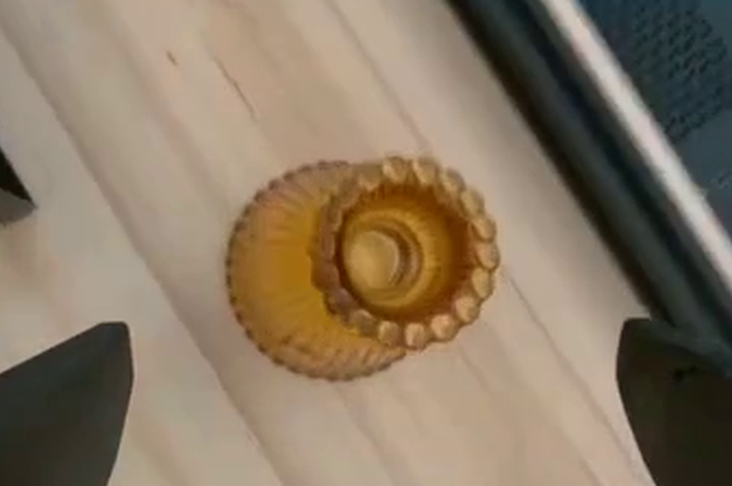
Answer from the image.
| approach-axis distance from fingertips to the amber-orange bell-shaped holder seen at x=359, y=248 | 0.043m |
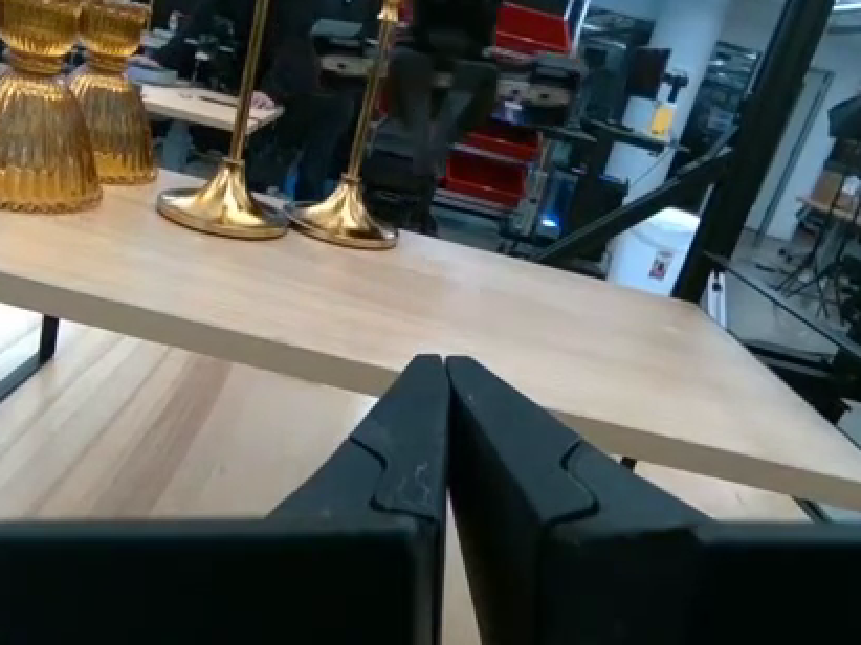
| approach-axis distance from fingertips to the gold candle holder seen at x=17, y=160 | 0.190m |
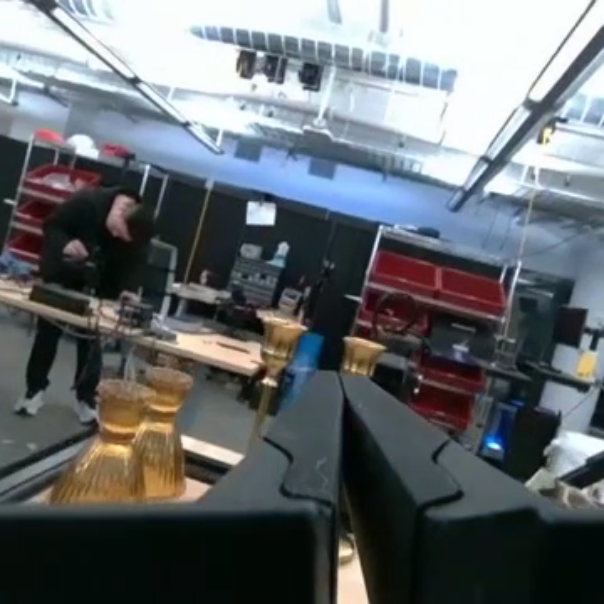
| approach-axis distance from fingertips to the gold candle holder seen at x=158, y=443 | 0.269m |
